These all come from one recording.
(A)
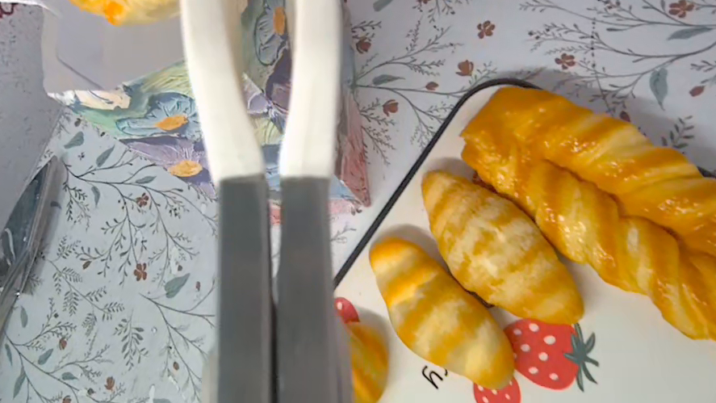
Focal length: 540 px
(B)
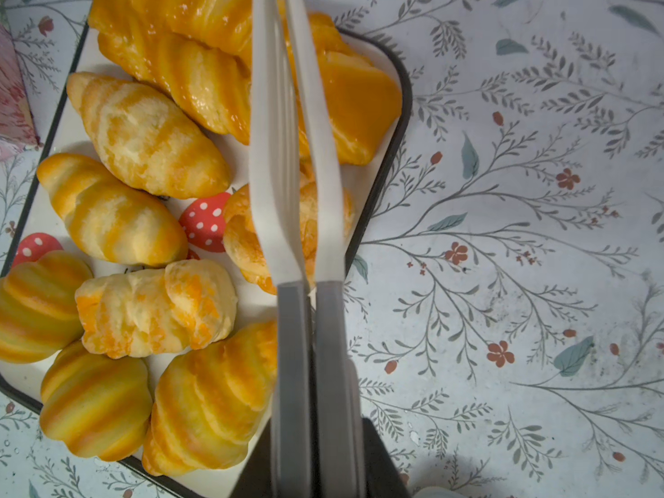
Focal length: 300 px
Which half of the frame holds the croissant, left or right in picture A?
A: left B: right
B: right
